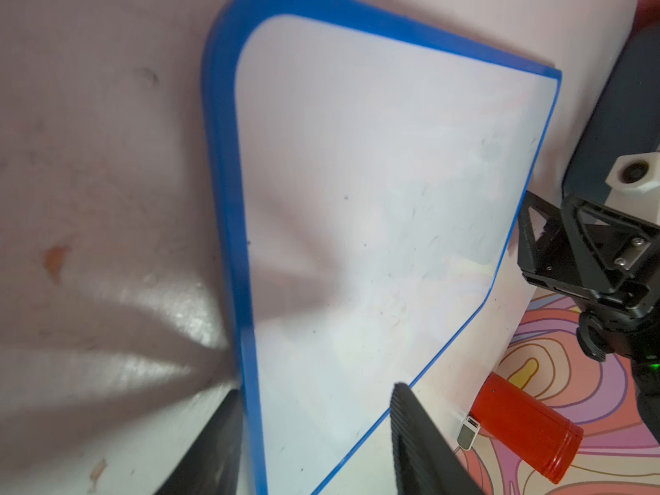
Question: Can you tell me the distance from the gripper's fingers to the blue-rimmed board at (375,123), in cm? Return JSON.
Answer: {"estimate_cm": 9.2}

